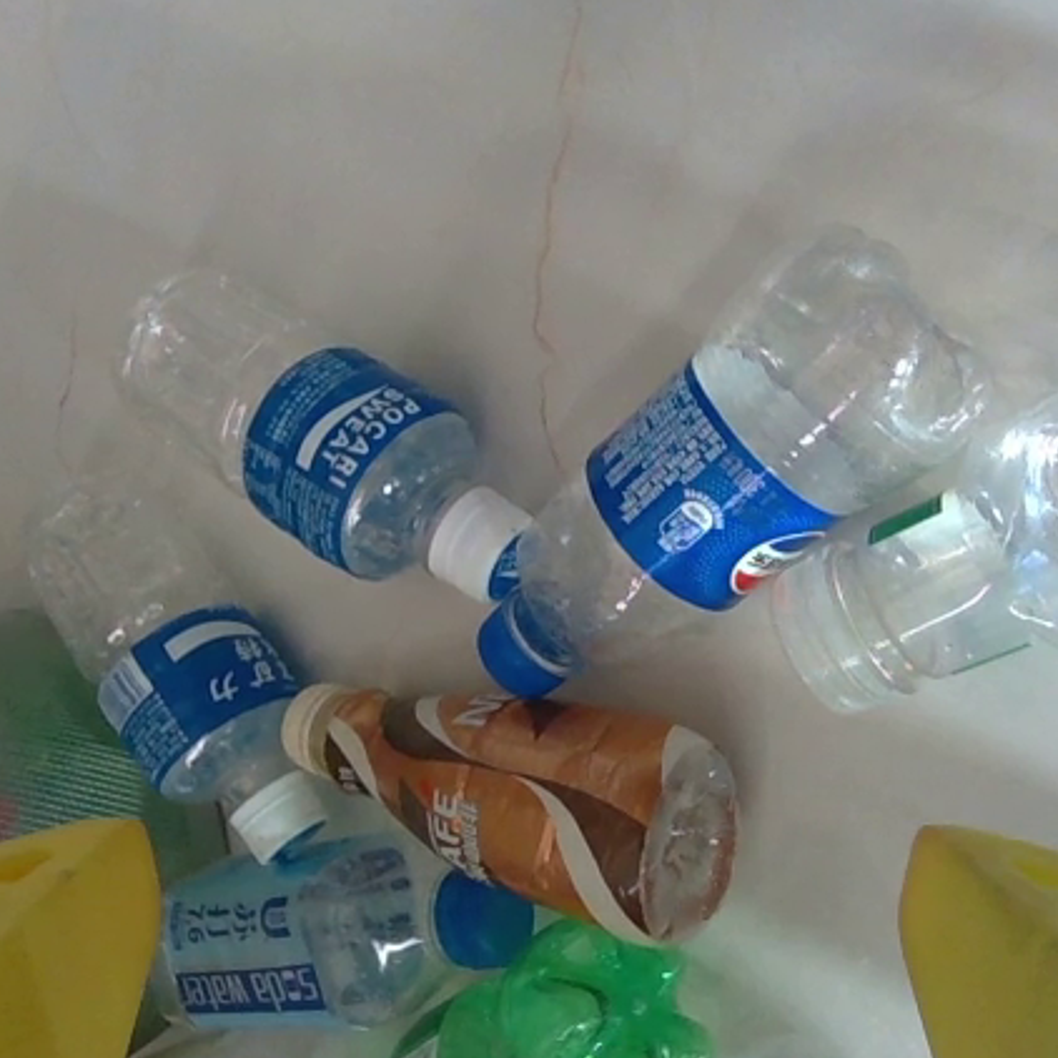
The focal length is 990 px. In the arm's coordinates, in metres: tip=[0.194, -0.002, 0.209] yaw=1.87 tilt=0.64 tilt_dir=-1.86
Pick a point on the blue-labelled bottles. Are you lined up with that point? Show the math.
Blue-labelled bottles: at (324, 455)
Going straight down, the gripper lands at: (884, 594)
Offset right in the picture ≈ -0.154 m
Offset up in the picture ≈ 0.026 m
Picture right, in the arm's axes = (cos(yaw), sin(yaw)) = (cos(1.87), sin(1.87)) = (-0.295, 0.956)
Picture up, in the arm's axes = (-sin(yaw), cos(yaw)) = (-0.956, -0.295)
Move = offset right × picture right + offset up × picture up = -0.154 × (-0.295, 0.956) + 0.026 × (-0.956, -0.295) = (0.021, -0.155) m
New position = tip + move = (0.194, -0.002) + (0.021, -0.155) = (0.215, -0.157) m
Distance to move = √(0.021² + (-0.155)²) = 0.156 m
Lined up (within 0.02 m)? 0.156 ≥ 0.02, so no
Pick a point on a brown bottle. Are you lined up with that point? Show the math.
Brown bottle: at (522, 806)
Going straight down, the gripper lands at: (884, 594)
Offset right in the picture ≈ -0.088 m
Offset up in the picture ≈ -0.067 m
Picture right, in the arm's axes = (cos(yaw), sin(yaw)) = (cos(1.87), sin(1.87)) = (-0.295, 0.956)
Picture up, in the arm's axes = (-sin(yaw), cos(yaw)) = (-0.956, -0.295)
Move = offset right × picture right + offset up × picture up = -0.088 × (-0.295, 0.956) + (-0.067) × (-0.956, -0.295) = (0.090, -0.064) m
New position = tip + move = (0.194, -0.002) + (0.090, -0.064) = (0.284, -0.066) m
Distance to move = √(0.090² + (-0.064)²) = 0.110 m
Lined up (within 0.02 m)? 0.110 ≥ 0.02, so no
